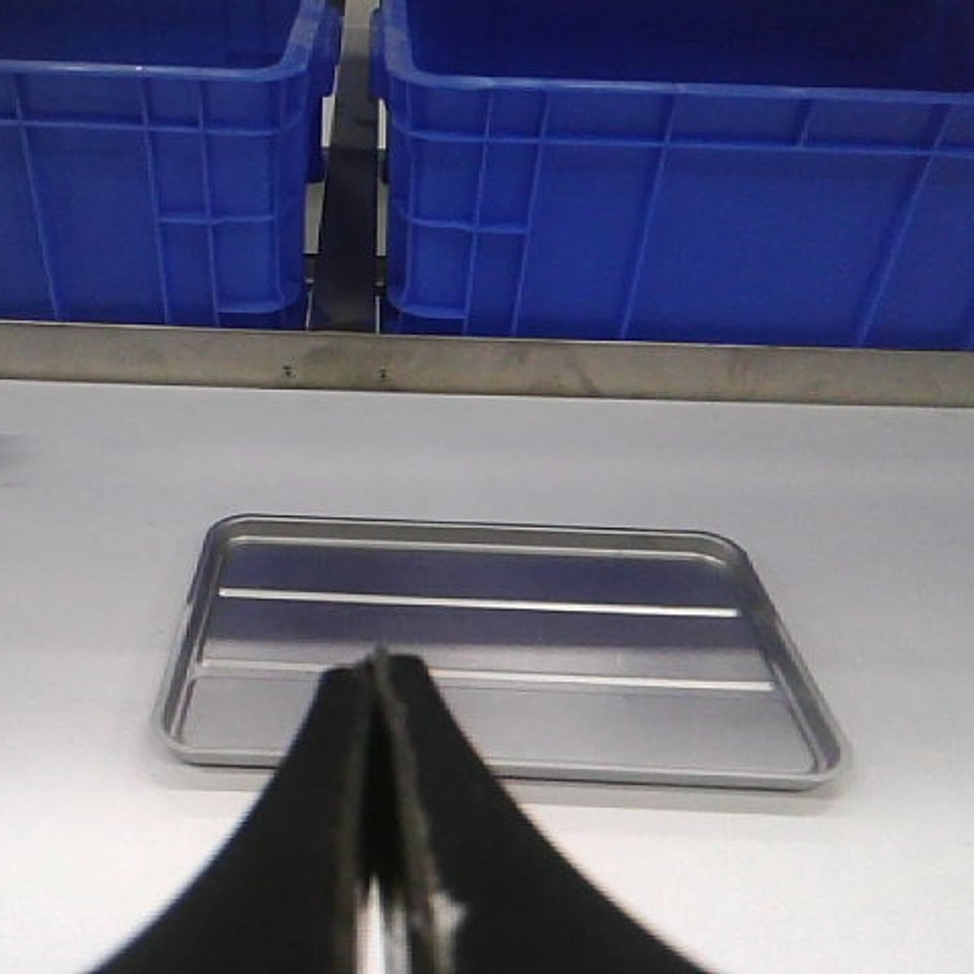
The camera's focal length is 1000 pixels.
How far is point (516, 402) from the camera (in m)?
0.589
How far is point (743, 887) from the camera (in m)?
0.303
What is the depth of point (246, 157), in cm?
52.6
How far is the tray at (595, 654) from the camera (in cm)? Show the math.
Actual size ≈ 23.8 cm
Edge pixels: (180, 637), (803, 663)
Size in the image = √((803 - 180)² + (663 - 637)²) = 624 px
Distance = focal length · actual size / size in the image = 1000 · 23.8 / 624 = 38.1 cm
